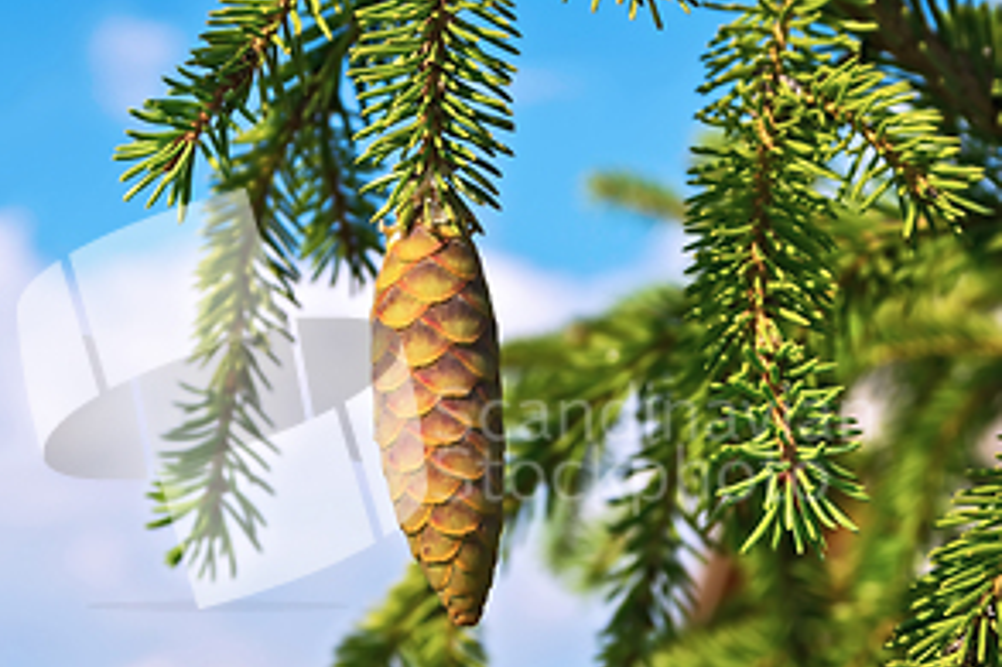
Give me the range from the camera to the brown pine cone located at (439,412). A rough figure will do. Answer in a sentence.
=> The range from the camera to the brown pine cone located at (439,412) is 49 cm.
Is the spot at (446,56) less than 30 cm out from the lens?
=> No.
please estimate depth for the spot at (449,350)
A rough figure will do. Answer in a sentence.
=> The spot at (449,350) sits 49 cm from the camera.
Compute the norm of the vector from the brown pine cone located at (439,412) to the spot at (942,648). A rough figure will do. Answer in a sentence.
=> A straight line from the brown pine cone located at (439,412) to the spot at (942,648) would be 15 cm long.
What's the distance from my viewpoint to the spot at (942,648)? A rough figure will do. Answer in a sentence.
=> The camera is separated from the spot at (942,648) by 52 cm.
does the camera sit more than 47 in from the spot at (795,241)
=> No.
